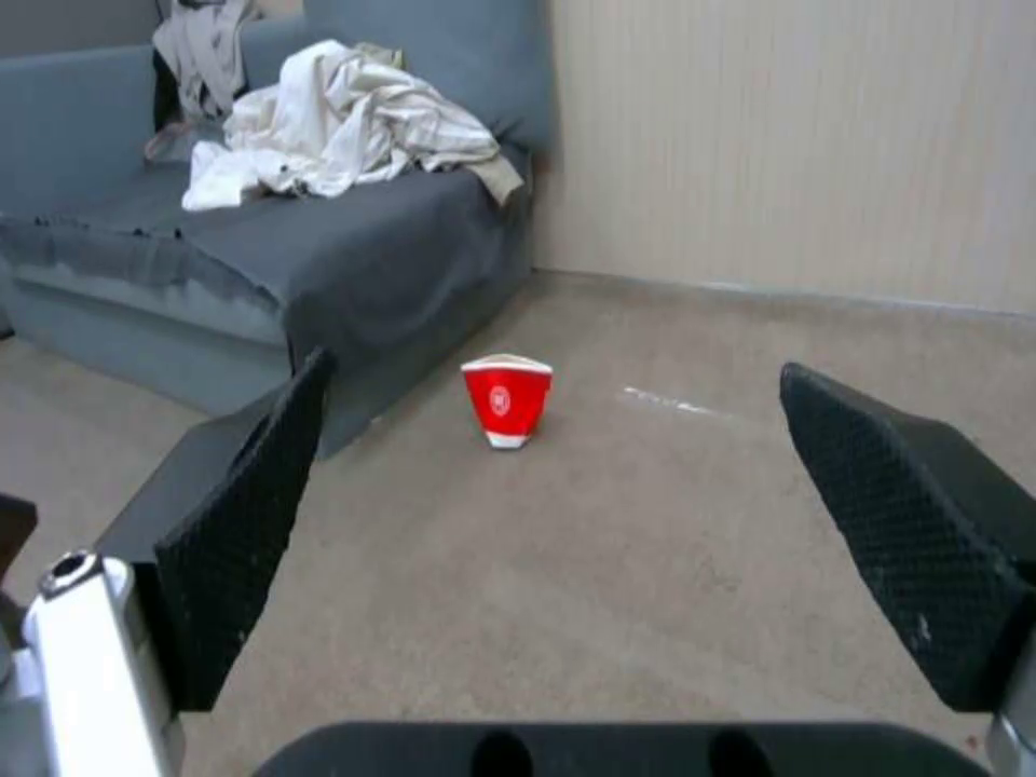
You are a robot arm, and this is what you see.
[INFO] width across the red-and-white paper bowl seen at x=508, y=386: 12.6 cm
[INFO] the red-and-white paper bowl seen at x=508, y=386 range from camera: 84.2 cm
